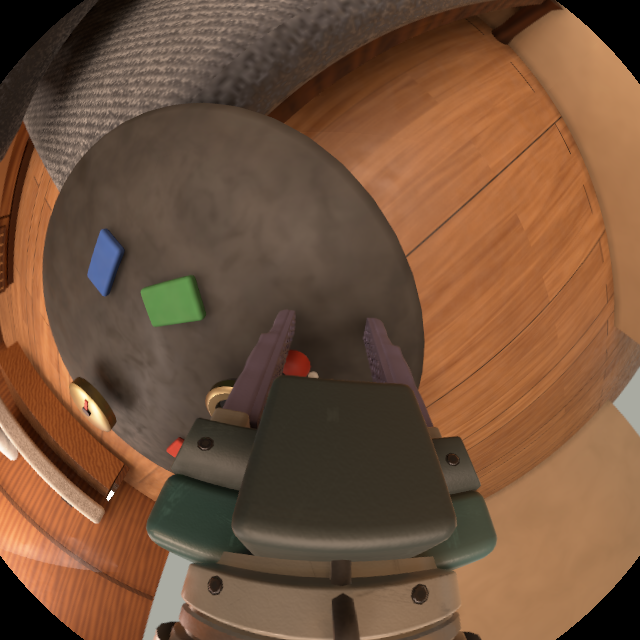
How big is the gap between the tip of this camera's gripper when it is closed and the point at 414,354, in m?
0.081

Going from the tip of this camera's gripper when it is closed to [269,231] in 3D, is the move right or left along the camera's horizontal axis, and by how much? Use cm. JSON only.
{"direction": "left", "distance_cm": 4.2}

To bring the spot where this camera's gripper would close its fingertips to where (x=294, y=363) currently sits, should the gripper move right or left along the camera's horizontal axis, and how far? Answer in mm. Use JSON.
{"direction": "left", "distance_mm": 23}

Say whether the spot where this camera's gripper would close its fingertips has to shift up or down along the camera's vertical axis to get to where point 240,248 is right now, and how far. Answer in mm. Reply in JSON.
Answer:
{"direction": "up", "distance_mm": 55}

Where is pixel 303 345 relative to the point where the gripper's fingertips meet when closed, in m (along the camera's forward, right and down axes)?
(0.024, -0.020, 0.017)

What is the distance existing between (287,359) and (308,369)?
0.016m

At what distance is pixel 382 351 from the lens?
124 mm

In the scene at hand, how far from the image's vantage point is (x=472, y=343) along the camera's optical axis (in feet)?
2.273

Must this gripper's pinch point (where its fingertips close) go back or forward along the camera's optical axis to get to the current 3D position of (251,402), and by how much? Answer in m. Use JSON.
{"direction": "back", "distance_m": 0.087}

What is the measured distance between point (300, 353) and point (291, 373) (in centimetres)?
1.4

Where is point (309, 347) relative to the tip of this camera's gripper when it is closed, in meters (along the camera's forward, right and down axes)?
(0.025, -0.016, 0.019)

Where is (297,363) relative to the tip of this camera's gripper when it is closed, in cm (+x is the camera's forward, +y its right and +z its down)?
(-2.4, -2.1, 2.3)

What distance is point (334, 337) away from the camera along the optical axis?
0.618 feet

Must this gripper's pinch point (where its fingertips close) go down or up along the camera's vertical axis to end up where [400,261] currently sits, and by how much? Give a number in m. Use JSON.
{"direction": "up", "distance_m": 0.045}

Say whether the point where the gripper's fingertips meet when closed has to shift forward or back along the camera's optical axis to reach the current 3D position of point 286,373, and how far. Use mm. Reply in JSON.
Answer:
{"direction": "back", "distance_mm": 22}

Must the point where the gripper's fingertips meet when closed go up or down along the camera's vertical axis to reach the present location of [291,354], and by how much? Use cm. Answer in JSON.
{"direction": "down", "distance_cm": 1.8}

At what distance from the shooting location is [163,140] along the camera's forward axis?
0.123 metres

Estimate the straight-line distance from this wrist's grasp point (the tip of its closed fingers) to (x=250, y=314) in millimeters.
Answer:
64

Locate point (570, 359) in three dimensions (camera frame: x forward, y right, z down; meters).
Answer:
(0.706, 1.241, 0.196)

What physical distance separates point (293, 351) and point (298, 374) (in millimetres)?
15
